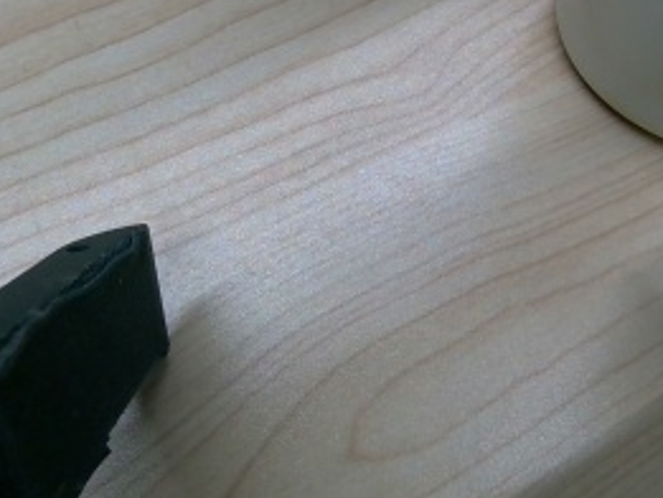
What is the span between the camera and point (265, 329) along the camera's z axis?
9.9 cm

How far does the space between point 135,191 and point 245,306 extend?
32 mm

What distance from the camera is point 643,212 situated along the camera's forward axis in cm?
10.0

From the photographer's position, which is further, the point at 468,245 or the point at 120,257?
the point at 468,245

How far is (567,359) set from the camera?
3.60 inches

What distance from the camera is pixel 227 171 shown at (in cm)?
11.1

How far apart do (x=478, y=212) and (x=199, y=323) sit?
0.055 metres

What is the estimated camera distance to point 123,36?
0.126 meters

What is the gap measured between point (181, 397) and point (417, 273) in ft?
0.151

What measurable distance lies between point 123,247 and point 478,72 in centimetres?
7.9

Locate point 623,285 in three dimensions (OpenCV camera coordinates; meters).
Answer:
(0.053, 0.007, 0.095)

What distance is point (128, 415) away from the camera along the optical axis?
0.096 meters

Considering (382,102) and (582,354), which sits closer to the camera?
(582,354)

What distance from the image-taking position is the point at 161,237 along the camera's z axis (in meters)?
0.107

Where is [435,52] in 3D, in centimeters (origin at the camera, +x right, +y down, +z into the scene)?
(2.3, -4.2, 11.8)

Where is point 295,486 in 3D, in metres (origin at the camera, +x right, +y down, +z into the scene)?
(-0.006, 0.038, 0.089)

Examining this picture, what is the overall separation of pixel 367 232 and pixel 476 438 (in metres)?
0.041

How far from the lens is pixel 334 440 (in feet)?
0.297

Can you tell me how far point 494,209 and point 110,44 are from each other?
8.9cm

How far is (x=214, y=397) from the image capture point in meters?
0.095

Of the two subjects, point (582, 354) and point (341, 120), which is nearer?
point (582, 354)
